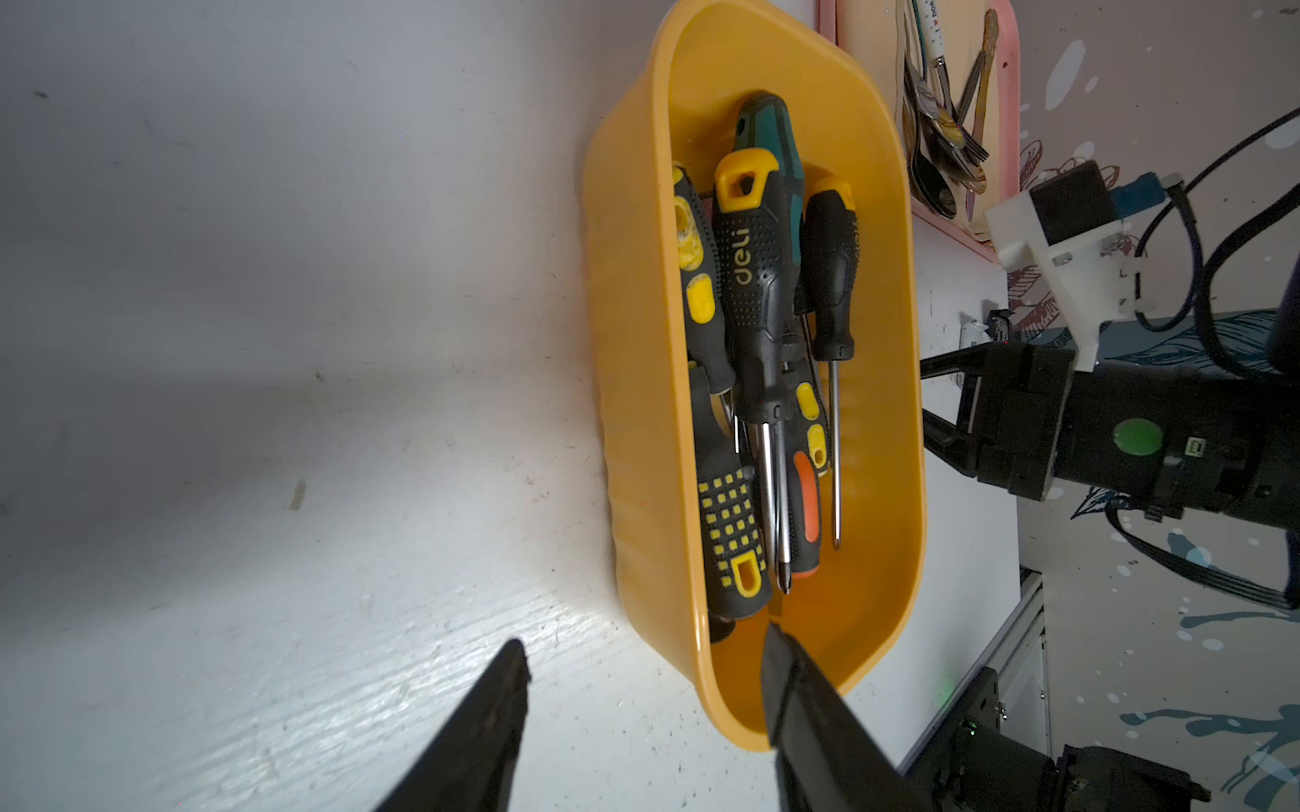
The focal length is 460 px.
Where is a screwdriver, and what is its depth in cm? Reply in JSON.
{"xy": [751, 201], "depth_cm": 16.2}
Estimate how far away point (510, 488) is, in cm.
16.6
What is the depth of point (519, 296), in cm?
16.8
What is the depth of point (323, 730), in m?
0.131
